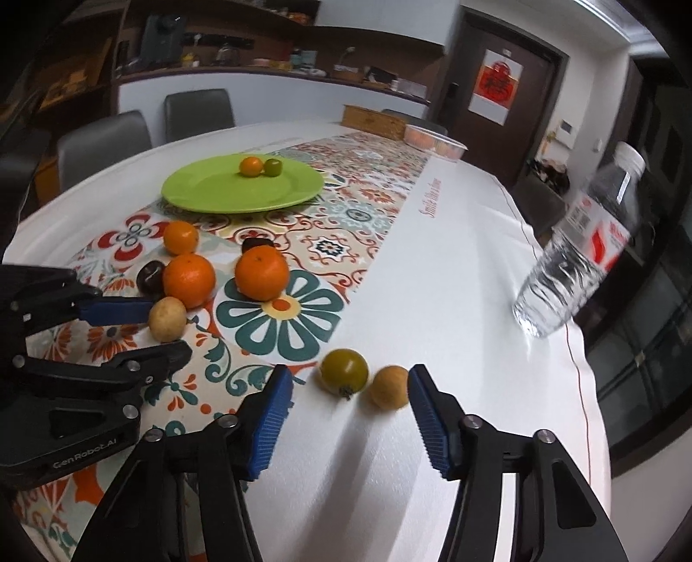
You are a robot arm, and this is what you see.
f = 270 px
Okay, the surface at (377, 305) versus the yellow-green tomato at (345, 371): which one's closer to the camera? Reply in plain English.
Of the surface at (377, 305) and the yellow-green tomato at (345, 371), the shallower in depth is the yellow-green tomato at (345, 371).

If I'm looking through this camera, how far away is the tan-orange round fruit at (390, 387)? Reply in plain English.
The tan-orange round fruit at (390, 387) has a depth from the camera of 14 cm.

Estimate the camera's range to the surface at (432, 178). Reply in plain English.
The z-distance from the camera to the surface at (432, 178) is 56 cm.

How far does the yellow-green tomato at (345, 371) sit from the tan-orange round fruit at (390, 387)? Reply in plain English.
The straight-line distance between the tan-orange round fruit at (390, 387) and the yellow-green tomato at (345, 371) is 3 cm.

